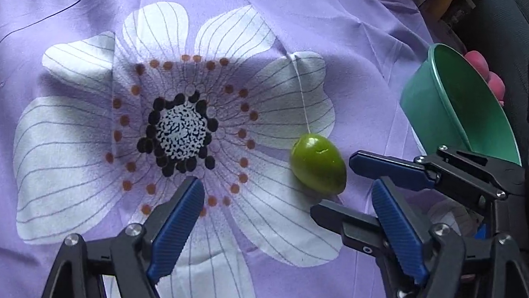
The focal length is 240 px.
Q: Someone told to hand over the left one of the soft pink plush toy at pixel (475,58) and the green fruit at pixel (318,166), as seen in this photo, gives the soft pink plush toy. Was that wrong?
A: yes
Q: With pixel columns counted from the left edge, is the cloth at pixel (95,33)'s column minus the centre column negative or positive?
A: negative
Q: Poking the green fruit at pixel (318,166) so it drifts toward the soft pink plush toy: right or left side, as the camera sees it?
A: left
Q: If the image were rotated by two quarter turns, would the cloth at pixel (95,33) sit on the left or right?
A: right
Q: Were the green bowl at pixel (448,104) exchanged with an item placed at the very middle of the picture, in which direction, right or left, would the green bowl at pixel (448,104) be carried?
A: left
Q: A caption banner slides in from one edge of the photo. From which edge, bottom or top, must it come to cover the soft pink plush toy before the green fruit at pixel (318,166)?
A: top
